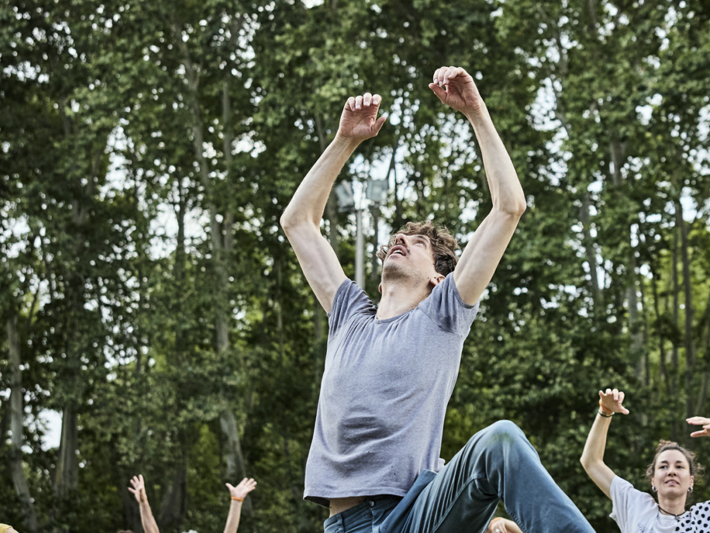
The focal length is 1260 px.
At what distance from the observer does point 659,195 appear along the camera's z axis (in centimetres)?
2297

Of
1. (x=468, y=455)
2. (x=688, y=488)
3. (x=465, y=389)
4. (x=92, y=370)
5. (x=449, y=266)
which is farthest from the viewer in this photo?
(x=92, y=370)

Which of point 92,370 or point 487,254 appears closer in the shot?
point 487,254

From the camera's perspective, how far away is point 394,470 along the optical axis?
411 cm

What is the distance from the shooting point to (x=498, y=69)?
24769 mm

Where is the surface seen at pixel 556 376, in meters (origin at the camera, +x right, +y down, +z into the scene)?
(3.37, 1.85, 20.95)

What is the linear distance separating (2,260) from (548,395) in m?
11.8

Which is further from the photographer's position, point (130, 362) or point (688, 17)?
point (130, 362)

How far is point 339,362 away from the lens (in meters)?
4.36

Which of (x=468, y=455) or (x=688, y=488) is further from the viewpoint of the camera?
(x=688, y=488)

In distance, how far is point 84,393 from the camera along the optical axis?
26.4 m

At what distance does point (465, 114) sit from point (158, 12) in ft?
76.0

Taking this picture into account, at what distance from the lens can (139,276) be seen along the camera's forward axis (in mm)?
26913

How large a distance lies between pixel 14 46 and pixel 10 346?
6.25m

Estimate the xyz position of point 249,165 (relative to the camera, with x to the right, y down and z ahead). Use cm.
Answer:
(-220, -214, 2695)

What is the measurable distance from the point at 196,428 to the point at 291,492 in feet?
14.6

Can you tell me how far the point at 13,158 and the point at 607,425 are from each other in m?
24.0

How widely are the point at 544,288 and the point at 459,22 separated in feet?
17.7

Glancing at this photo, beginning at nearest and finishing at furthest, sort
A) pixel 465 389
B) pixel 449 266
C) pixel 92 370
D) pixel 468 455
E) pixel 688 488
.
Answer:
pixel 468 455 → pixel 449 266 → pixel 688 488 → pixel 465 389 → pixel 92 370

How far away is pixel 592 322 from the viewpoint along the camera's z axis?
21927mm

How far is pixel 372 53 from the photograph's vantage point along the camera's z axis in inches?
952

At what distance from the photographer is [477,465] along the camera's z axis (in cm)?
370

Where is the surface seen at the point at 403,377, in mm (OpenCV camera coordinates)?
(160, 364, 4177)
